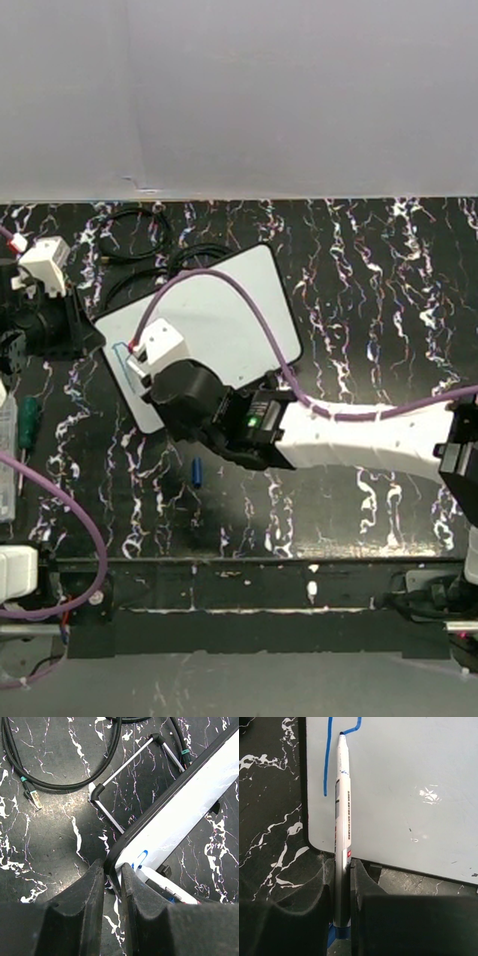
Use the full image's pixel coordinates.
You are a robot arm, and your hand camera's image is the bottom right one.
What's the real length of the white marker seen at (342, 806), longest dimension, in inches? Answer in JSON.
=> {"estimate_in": 4.9}
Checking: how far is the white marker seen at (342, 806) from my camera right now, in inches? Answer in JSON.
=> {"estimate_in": 5.3}
